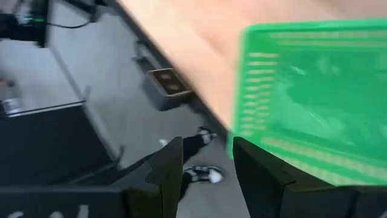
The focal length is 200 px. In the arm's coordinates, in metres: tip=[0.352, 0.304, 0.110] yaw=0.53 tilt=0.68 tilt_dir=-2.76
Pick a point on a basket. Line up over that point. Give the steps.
Basket: pixel (308, 96)
Where the gripper would land: (274, 105)
Error right in the picture ≈ 0.028 m
Error up in the picture ≈ 0.012 m
Picture right, in the arm's axes = (cos(yaw), sin(yaw)) = (cos(0.53), sin(0.53)) = (0.863, 0.506)
Picture up, in the arm's axes = (-sin(yaw), cos(yaw)) = (-0.506, 0.863)
Move = error right × picture right + error up × picture up = 0.028 × (0.863, 0.506) + 0.012 × (-0.506, 0.863) = (0.018, 0.025) m
Goal = tip + move = (0.352, 0.304) + (0.018, 0.025) = (0.370, 0.329) m
Length of the move = √(0.018² + 0.025²) = 0.031 m
Lined up before moving (within 0.02 m)? 0.031 ≥ 0.02, so no
